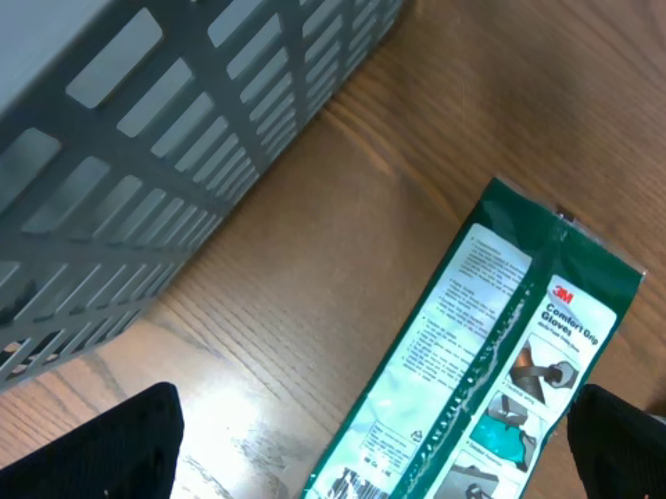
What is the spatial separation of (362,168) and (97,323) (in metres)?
0.201

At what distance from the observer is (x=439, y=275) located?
32.7cm

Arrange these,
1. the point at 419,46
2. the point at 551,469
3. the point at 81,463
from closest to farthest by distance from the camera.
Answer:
the point at 81,463 → the point at 551,469 → the point at 419,46

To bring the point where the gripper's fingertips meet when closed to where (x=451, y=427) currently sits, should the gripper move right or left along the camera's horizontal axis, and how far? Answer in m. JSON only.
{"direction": "right", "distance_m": 0.075}

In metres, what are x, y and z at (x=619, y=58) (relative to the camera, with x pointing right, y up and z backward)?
(0.232, 0.155, -0.343)

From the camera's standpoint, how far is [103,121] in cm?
11.8

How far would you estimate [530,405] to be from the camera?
1.005 feet

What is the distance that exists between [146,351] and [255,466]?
114 mm

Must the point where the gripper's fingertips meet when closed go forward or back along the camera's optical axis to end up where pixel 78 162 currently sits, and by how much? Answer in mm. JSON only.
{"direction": "forward", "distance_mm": 26}

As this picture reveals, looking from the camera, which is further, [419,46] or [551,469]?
[419,46]

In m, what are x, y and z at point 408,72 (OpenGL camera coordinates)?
(0.059, 0.138, -0.347)

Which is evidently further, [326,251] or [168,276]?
[326,251]

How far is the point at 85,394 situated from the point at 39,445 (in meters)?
0.046

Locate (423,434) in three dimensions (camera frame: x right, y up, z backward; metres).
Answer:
(0.064, -0.129, -0.308)

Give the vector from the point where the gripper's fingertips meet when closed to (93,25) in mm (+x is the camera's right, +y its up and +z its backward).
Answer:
(-55, 78, 2)

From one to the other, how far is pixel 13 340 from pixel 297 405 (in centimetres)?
19.5

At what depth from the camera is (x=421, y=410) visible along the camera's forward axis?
12.23 inches

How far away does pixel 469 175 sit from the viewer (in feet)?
1.108

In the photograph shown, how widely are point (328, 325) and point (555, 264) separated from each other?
0.175 metres

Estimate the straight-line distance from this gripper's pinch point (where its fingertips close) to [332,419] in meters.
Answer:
0.247

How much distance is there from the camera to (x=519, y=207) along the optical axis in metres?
0.332

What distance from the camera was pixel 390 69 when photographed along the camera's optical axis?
0.347 m

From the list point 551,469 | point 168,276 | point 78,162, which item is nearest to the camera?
point 78,162

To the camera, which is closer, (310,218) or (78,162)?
(78,162)

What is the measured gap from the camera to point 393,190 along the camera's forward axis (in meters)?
0.339

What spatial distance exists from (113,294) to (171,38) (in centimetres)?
14.9

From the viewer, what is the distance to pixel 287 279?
33.5 centimetres
